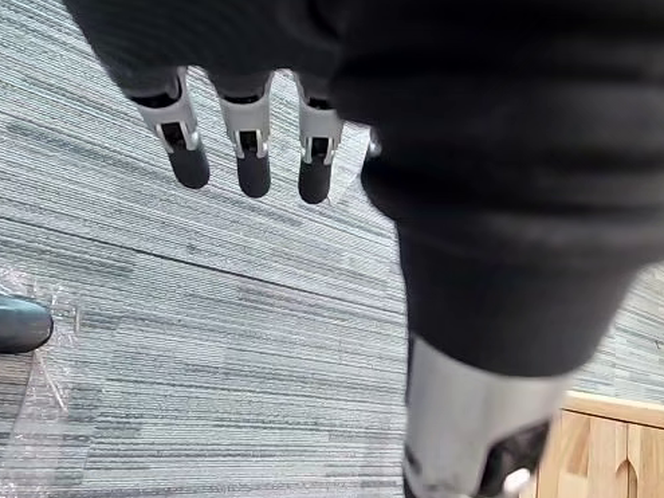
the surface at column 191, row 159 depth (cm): 16.6
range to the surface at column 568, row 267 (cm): 5.9
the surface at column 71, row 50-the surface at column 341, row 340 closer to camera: surface at column 71, row 50
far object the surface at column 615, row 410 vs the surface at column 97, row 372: surface at column 615, row 410
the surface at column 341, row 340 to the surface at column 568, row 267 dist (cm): 69.1
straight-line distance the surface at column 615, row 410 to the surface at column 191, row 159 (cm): 88.9
